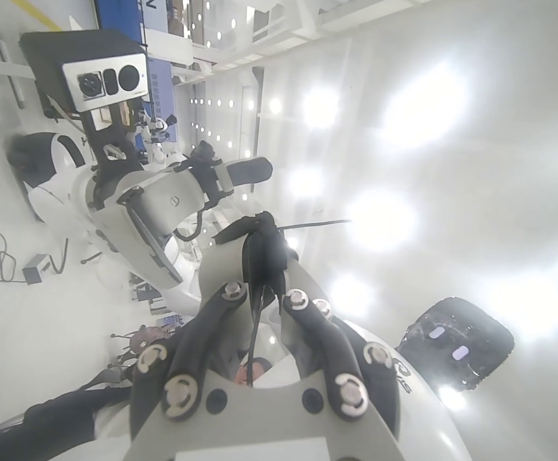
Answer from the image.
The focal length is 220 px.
Q: Give me the depth of point x=42, y=357.
A: About 1.5 metres.
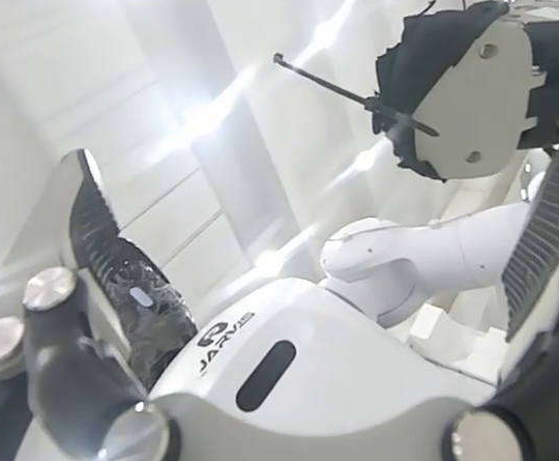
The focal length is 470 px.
Q: Give me the depth of point x=169, y=233.
A: About 5.1 metres.
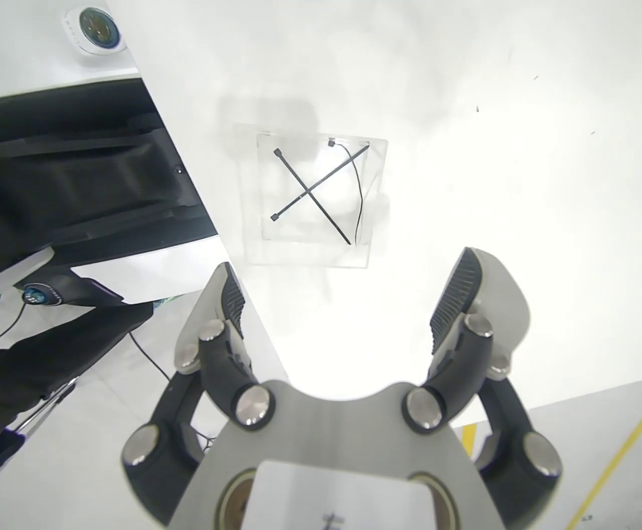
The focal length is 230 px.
Q: Give me the depth of point x=208, y=189.
A: About 0.2 metres.
